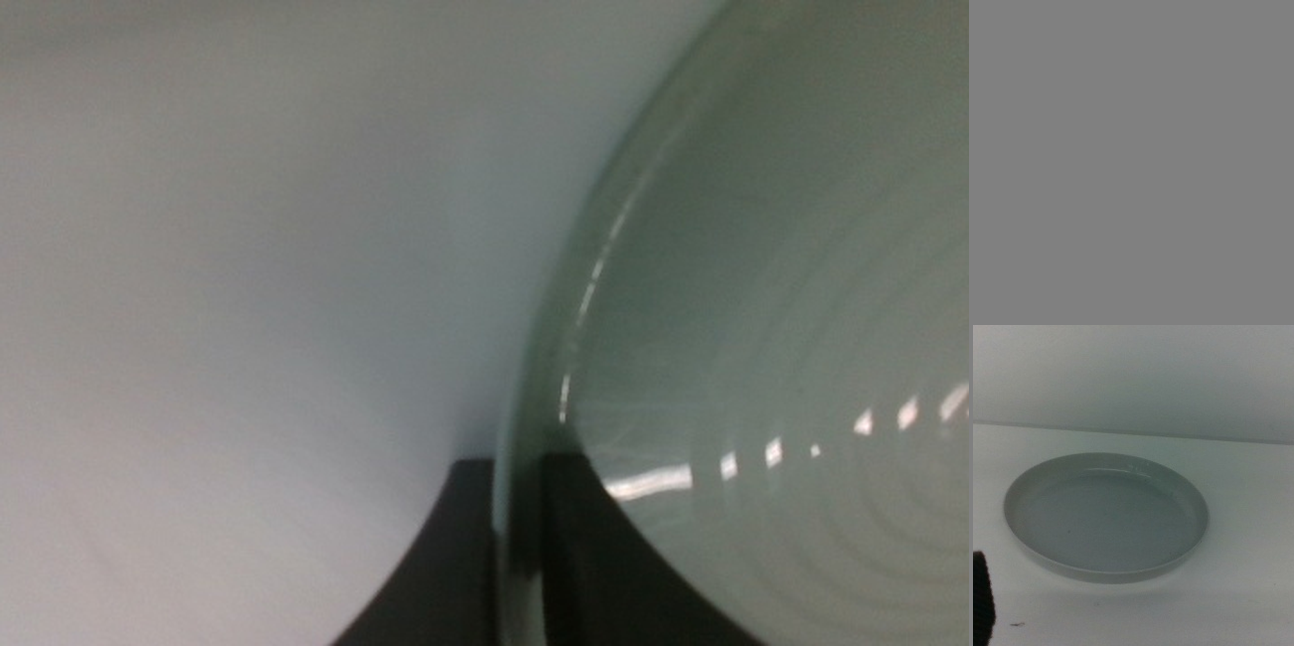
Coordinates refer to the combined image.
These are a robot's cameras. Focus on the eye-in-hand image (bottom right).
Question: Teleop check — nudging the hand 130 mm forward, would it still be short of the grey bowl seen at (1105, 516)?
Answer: yes

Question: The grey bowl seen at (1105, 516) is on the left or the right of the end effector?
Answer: left

